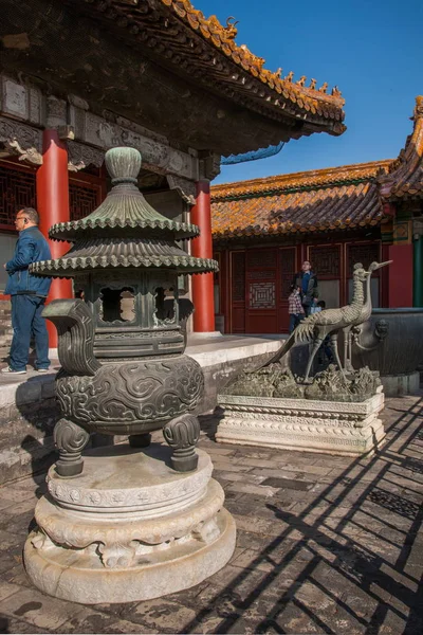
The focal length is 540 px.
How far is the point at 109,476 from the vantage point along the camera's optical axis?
3.17 metres

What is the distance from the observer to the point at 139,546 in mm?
2877

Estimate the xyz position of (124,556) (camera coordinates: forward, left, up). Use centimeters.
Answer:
(282, 46, -124)

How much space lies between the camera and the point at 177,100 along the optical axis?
8.04 metres

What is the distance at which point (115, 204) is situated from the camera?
3.40 m

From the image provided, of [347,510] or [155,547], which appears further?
[347,510]

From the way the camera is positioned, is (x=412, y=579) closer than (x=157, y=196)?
Yes

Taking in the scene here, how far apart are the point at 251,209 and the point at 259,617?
45.5ft

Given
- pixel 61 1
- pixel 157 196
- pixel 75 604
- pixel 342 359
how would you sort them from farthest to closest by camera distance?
1. pixel 157 196
2. pixel 342 359
3. pixel 61 1
4. pixel 75 604

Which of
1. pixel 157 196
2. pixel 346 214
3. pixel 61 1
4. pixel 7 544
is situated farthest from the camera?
pixel 346 214

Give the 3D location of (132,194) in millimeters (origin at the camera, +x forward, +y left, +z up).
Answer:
(3496, 510, 798)

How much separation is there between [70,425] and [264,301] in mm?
11183

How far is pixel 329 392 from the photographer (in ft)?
18.4

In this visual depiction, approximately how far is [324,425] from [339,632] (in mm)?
3140

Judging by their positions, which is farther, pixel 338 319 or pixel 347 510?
pixel 338 319

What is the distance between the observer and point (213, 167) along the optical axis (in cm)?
1022

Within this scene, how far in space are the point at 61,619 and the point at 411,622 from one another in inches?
64.6

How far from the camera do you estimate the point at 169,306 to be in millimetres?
3781

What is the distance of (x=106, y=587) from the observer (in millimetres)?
2707

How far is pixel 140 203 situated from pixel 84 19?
12.0 ft

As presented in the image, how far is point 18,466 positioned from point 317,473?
2.59m

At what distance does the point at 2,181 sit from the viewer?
31.0 ft

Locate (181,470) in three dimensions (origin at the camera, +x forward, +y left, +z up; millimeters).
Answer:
(3213, 179, -909)
